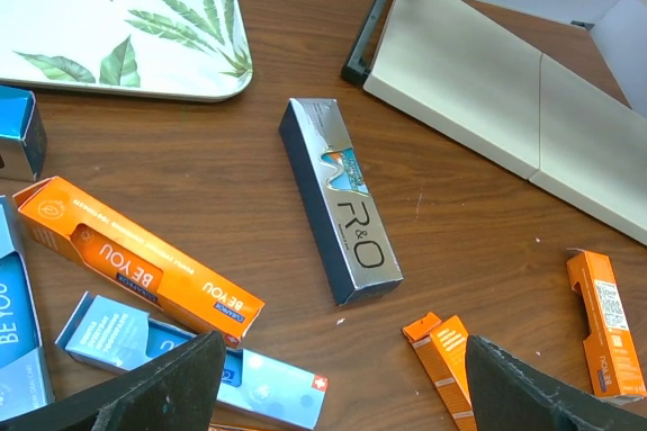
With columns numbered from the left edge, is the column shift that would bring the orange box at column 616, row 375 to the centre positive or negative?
Negative
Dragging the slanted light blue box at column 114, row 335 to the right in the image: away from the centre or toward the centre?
Toward the centre
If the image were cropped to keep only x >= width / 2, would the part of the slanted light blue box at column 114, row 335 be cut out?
Yes
